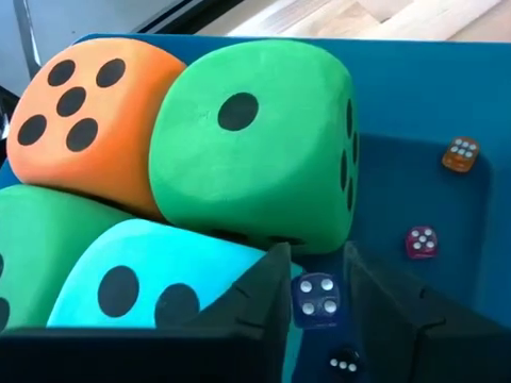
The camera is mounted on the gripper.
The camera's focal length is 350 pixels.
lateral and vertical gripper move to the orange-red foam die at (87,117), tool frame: Left 10.0 cm, up 3.5 cm.
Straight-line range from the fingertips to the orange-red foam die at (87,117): 12.2 cm.
